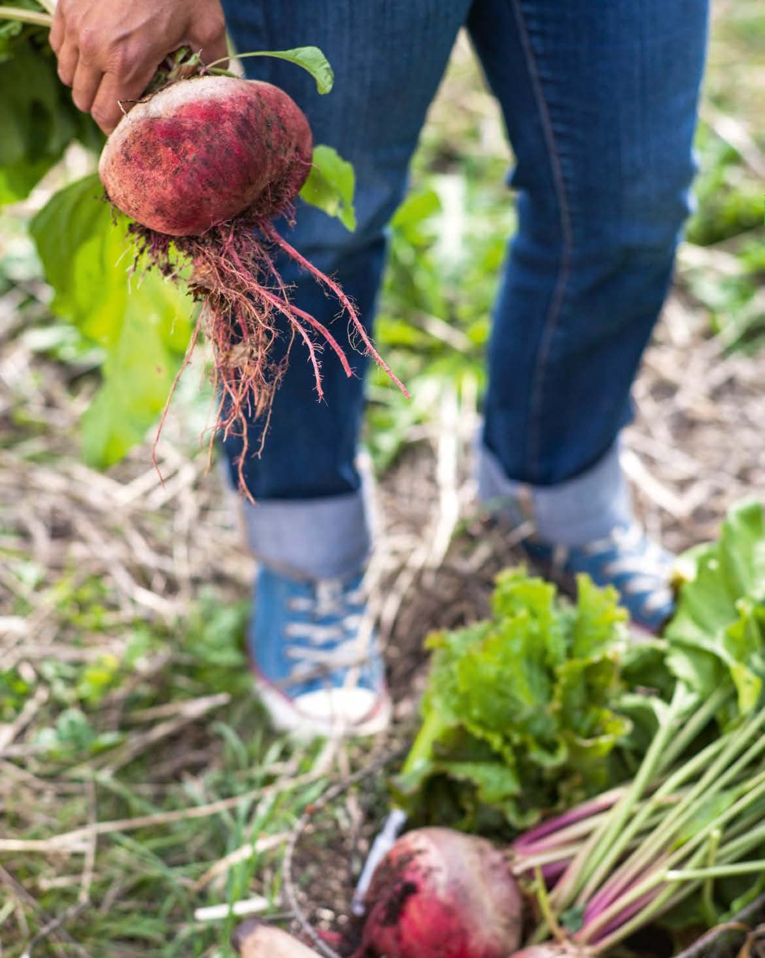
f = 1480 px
Measured from the camera, the surface at <105, 314> is 1013 mm away.
The real-world distance between the blue sneaker located at <316, 656> and the beetroot located at <225, 228> is approximately 405 mm.
In this image, the depth of the beetroot located at <225, 228> is roughly 799 mm.
The distance from the camera to the rolled denim cuff located at <560, 500> is 1111 mm.
From where the picture was taken, the white rubber toe cap located at <327, 711> is about 1075 mm away.
The white rubber toe cap located at <327, 711> lies at a distance from the rolled denim cuff located at <560, 500> of about 235 mm.
